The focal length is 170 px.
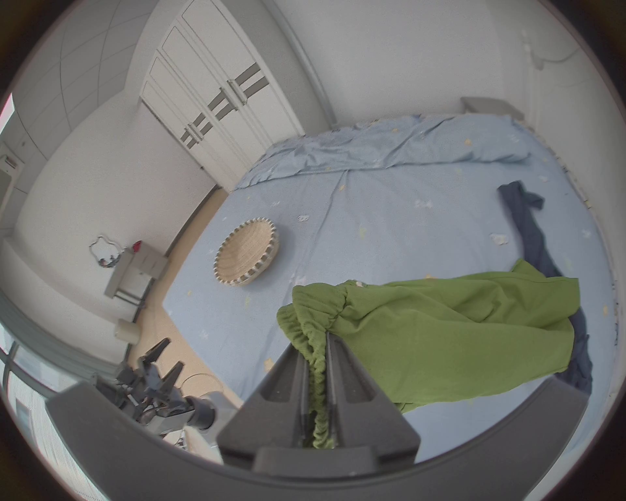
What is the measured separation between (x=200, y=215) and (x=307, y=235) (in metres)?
3.241

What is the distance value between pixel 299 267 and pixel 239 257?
292 millimetres

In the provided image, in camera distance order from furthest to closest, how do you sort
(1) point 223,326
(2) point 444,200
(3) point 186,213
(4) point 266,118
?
(3) point 186,213 > (4) point 266,118 > (1) point 223,326 > (2) point 444,200

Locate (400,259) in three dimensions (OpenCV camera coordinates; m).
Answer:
(0.214, 0.021, 0.380)

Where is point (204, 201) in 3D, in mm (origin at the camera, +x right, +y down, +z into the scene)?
(-2155, -993, 2973)

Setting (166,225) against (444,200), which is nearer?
(444,200)

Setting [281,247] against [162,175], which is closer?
[281,247]

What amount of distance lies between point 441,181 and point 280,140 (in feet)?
4.149

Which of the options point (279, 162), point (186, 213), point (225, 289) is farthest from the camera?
point (186, 213)

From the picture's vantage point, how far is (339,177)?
66.9cm

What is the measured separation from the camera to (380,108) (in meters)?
1.126

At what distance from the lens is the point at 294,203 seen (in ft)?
2.291

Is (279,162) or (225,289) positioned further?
(279,162)

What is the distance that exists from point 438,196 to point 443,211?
0.216 ft

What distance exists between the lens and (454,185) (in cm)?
41.2

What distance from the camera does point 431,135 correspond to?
0.495m

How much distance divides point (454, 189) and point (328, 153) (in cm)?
55.4

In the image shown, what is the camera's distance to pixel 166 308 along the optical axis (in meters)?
0.738

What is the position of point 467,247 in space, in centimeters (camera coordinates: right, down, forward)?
(37.0, -0.8, 31.3)

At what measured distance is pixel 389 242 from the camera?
0.416m

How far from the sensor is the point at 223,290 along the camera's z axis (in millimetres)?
594

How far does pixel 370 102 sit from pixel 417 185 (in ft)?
4.096

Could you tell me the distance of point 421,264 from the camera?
0.350 meters
